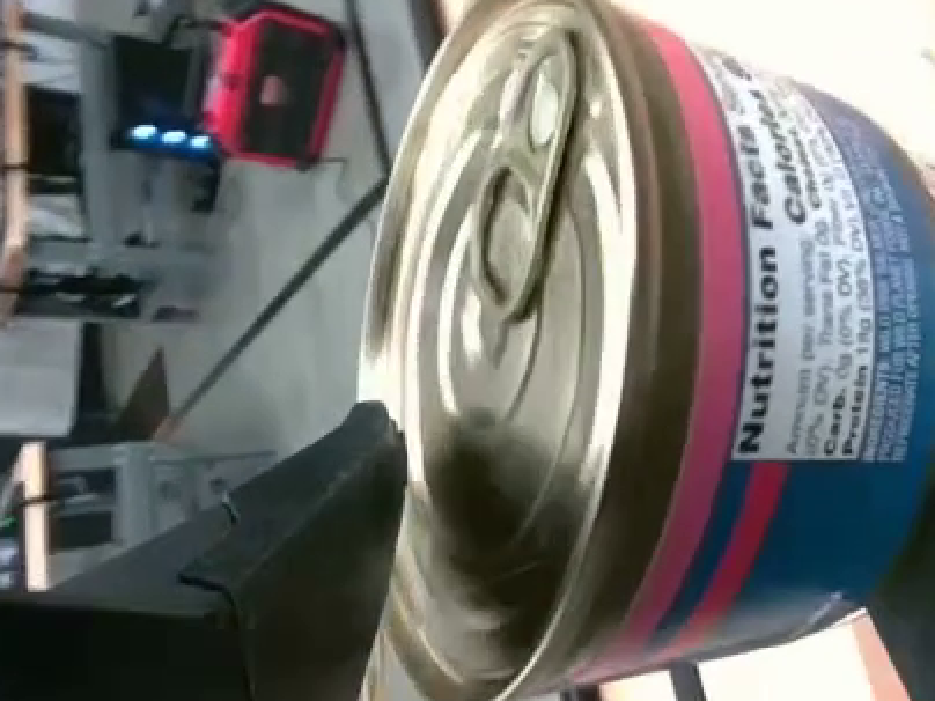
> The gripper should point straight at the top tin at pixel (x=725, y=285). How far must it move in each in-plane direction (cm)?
0.7 cm to the right and 3.4 cm up in the end effector's frame.
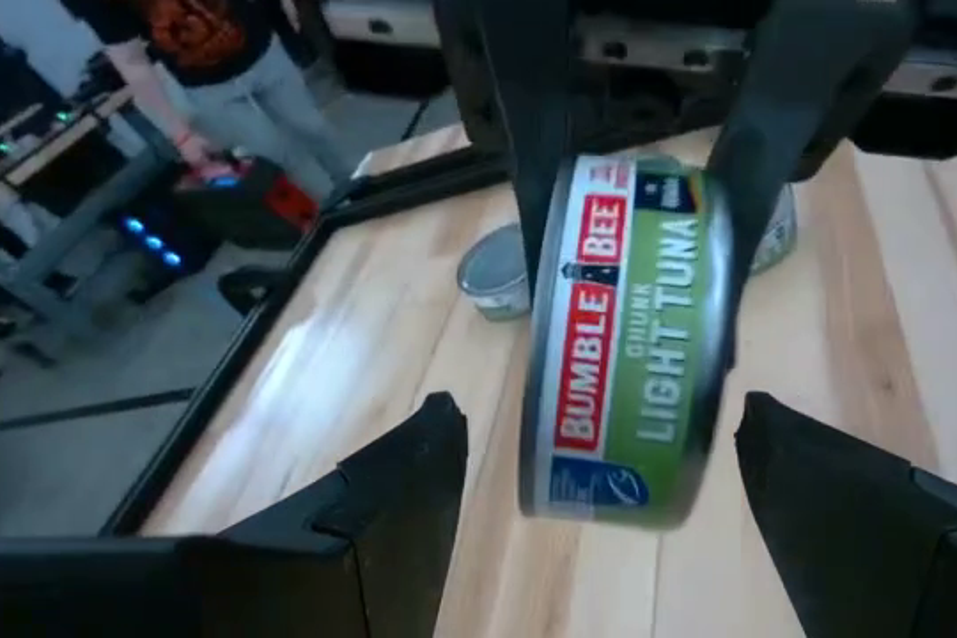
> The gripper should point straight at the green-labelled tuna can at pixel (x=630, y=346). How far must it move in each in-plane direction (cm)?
0.5 cm to the right and 1.5 cm up in the end effector's frame.
